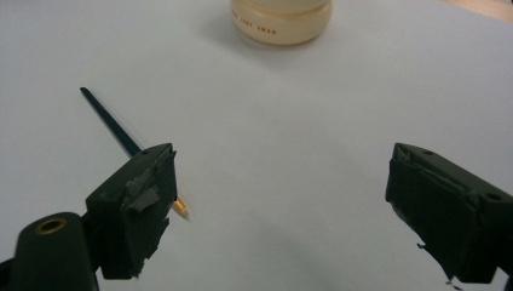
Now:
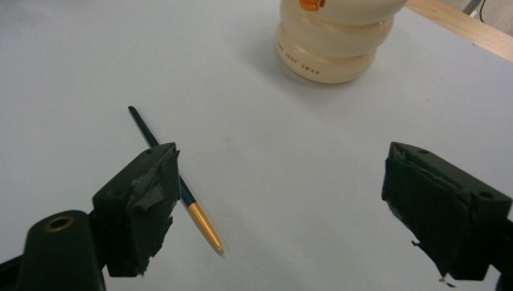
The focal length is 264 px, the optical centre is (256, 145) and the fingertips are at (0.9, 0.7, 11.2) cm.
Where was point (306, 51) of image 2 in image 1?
[262, 13]
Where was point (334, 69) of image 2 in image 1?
[293, 27]
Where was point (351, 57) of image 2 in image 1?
[310, 10]
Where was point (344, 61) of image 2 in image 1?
[300, 16]
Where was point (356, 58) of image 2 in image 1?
[315, 11]
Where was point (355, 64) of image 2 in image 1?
[314, 19]
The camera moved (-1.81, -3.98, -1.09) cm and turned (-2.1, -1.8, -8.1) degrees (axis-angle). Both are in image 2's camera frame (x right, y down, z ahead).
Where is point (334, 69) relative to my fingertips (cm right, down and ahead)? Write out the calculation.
Match in image 1: (293, 27)
Lens distortion: small
With the camera's turn undone = (293, 27) rotated by (2.1, 1.8, 8.1) degrees = (320, 22)
Shift in y = 22 − 69 = -47 px
Pixels from centre = 22 − 145 = -123 px
Depth = (focal length × move down − pixels from centre × move ahead) ÷ shift = (264 × (-3.98) − (-123) × (-1.09)) ÷ (-47) = (-1050.72 − 134.07) ÷ (-47) = -1184.79 ÷ (-47) = 25.2 cm
Right of the camera = (x − centre x) × depth ÷ focal length = (334 − 256) × 25.2 ÷ 264 = 7.4 cm
Down from the camera = (y − centre y) × depth ÷ focal length = (69 − 145) × 25.2 ÷ 264 = -7.3 cm
From the fingertips = (right, down, depth) − fingertips = (7.4, -7.3, 25.2) − (0.9, 0.7, 11.2) = (6.5, -8.0, 14.0) cm
Between the fingers? no
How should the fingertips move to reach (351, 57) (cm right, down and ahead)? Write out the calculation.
Match in image 1: (310, 10)
Lens distortion: small
With the camera's turn undone = (310, 10) rotated by (2.1, 1.8, 8.1) degrees = (340, 6)
Shift in y = 6 − 57 = -51 px
Pixels from centre = 6 − 145 = -139 px
Depth = (focal length × move down − pixels from centre × move ahead) ÷ shift = (264 × (-3.98) − (-139) × (-1.09)) ÷ (-51) = (-1050.72 − 151.51) ÷ (-51) = -1202.23 ÷ (-51) = 23.6 cm
Right of the camera = (x − centre x) × depth ÷ focal length = (351 − 256) × 23.6 ÷ 264 = 8.5 cm
Down from the camera = (y − centre y) × depth ÷ focal length = (57 − 145) × 23.6 ÷ 264 = -7.9 cm
From the fingertips = (right, down, depth) − fingertips = (8.5, -7.9, 23.6) − (0.9, 0.7, 11.2) = (7.6, -8.6, 12.4) cm
Between the fingers? no
